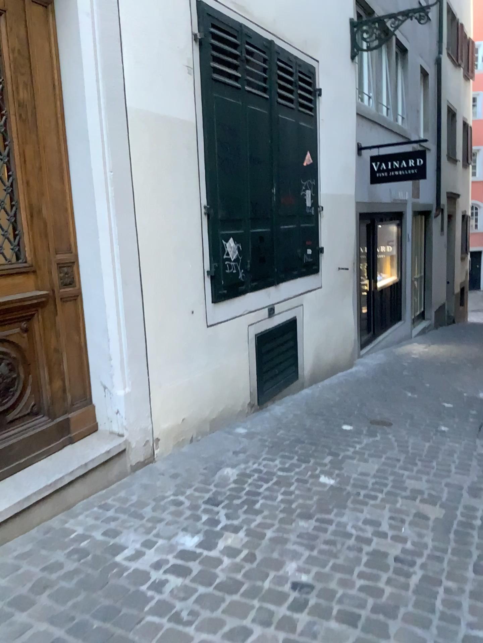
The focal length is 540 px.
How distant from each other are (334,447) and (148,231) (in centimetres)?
195

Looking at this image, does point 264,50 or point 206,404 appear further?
point 264,50

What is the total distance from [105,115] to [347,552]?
248cm

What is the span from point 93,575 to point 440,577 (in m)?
1.42

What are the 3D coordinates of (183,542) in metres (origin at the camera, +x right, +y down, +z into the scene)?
(-0.26, 1.03, 2.42)

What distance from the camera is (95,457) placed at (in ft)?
9.40

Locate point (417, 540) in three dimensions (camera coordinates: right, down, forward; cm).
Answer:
(83, 106, 252)

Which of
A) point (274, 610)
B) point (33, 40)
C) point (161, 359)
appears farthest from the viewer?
point (161, 359)

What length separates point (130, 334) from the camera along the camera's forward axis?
3.07 metres

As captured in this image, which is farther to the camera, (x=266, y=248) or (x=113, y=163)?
(x=266, y=248)

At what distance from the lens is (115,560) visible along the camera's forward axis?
2.27 metres

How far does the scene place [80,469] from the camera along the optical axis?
9.00ft

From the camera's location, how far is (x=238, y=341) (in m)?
4.22

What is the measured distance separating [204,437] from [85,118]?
2230 mm

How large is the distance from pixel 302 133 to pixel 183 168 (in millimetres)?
1963

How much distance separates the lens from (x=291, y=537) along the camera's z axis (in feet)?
8.14

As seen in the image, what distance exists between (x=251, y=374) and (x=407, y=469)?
151 centimetres

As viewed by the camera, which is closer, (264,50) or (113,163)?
(113,163)

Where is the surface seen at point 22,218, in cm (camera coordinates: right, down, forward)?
(-109, -48, 269)

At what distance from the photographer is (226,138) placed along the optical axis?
382cm

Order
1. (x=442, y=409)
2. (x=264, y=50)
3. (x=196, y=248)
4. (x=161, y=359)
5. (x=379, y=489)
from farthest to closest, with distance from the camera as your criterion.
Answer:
(x=442, y=409) > (x=264, y=50) > (x=196, y=248) > (x=161, y=359) > (x=379, y=489)

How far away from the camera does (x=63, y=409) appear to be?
9.70 ft

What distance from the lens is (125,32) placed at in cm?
291
